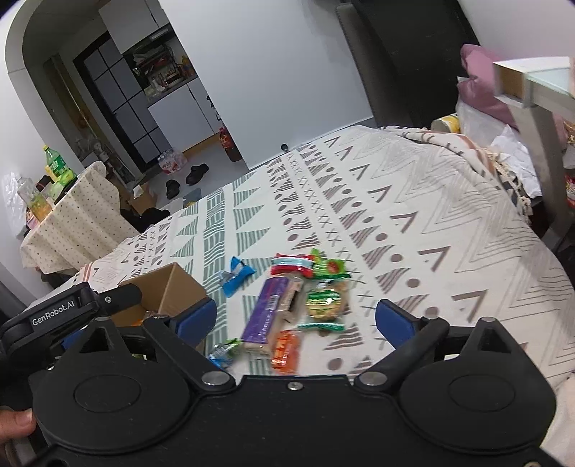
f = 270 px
(1) Give me the depth of the spot at (176, 411). In centimetres, please. Tell me briefly.
Solution: Roughly 4.2cm.
(2) closer to camera: the spot at (307, 195) or the spot at (492, 399)? Tell me briefly.
Solution: The spot at (492, 399) is nearer the lens.
(3) Do you think the spot at (150, 81) or the spot at (208, 437) is closer to the camera? Tell me briefly.
Solution: The spot at (208, 437) is the nearer one.
